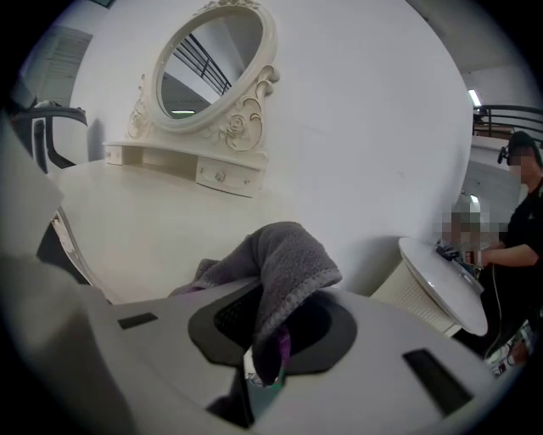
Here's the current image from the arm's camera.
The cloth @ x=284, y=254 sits 9 cm from the camera.
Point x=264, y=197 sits 40 cm from the camera.
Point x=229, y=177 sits 31 cm from the camera.
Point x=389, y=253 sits 61 cm from the camera.
